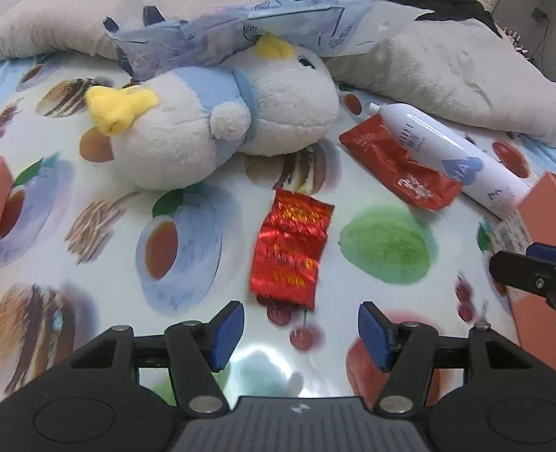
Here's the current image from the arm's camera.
**I want to know how far the point at (76, 344) is from the camera. (in inches) Number only.**
7.3

**I want to know how far the point at (233, 383) is from the camera. (in inches) Number only.**
7.8

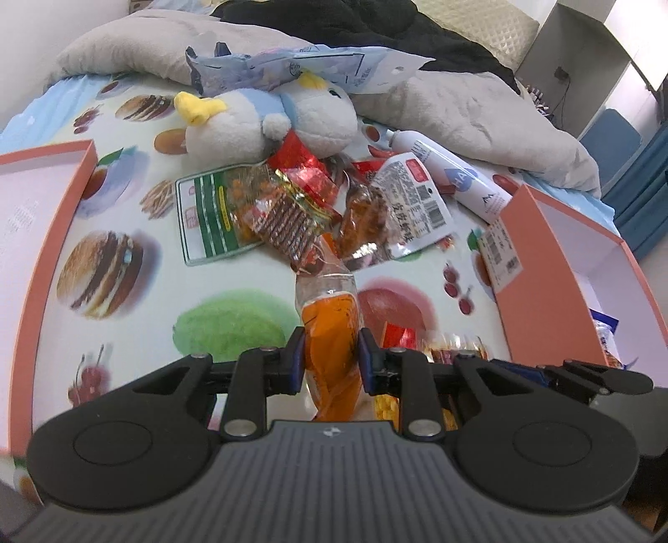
**I want to know how far the point at (312, 291) is from the camera. (in inches) Number only.**
6.0

**I want to know how far the point at (242, 81) is from the camera. (in inches) Number only.**
12.2

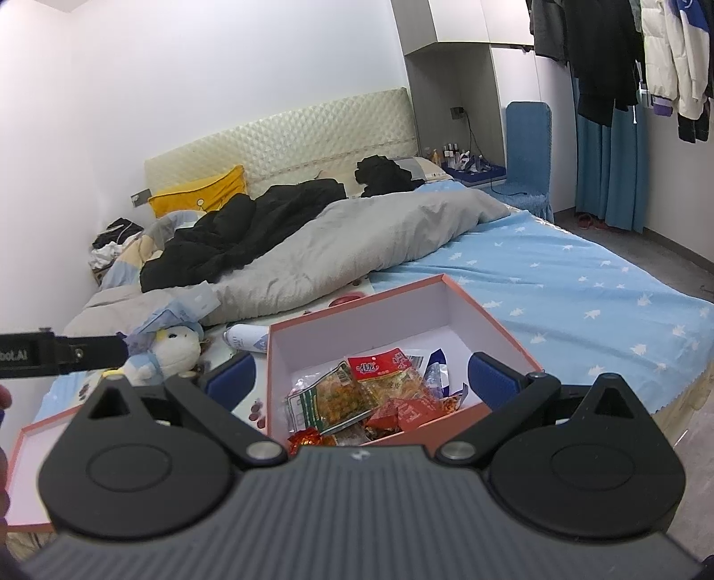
**I want to know how far the point at (633, 163) is from the camera. (in inches) Number only.**
60.2

**I want to know how far the point at (233, 296) is from the camera. (in inches) Number only.**
31.0

